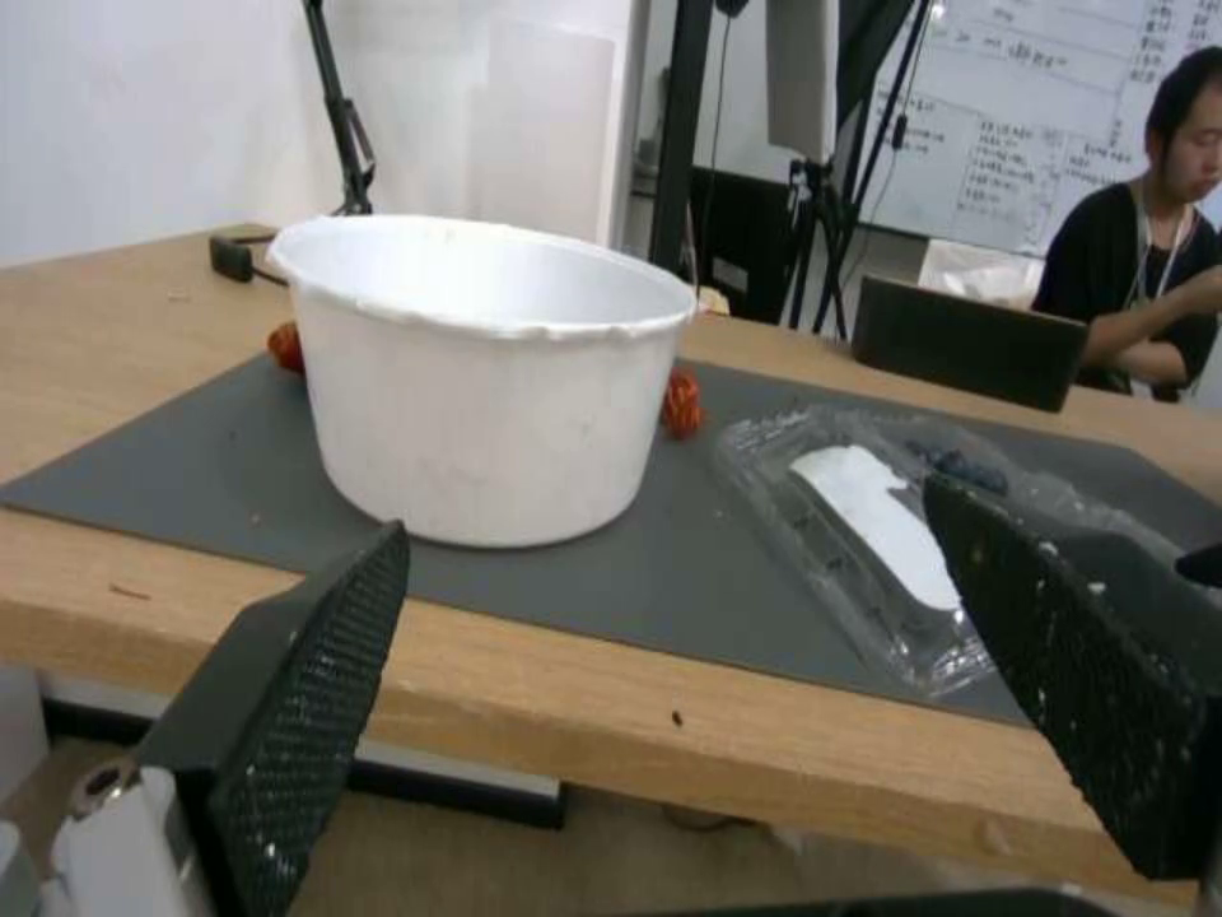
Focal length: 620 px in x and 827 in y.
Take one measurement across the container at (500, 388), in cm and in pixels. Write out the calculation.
Actual size ≈ 17.6 cm
Edge pixels: (304, 349), (657, 420)
Apparent size = √((657 − 304)² + (420 − 349)²) = 360 px
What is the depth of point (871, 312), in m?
0.713
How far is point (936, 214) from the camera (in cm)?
245.6
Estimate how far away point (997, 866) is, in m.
0.228
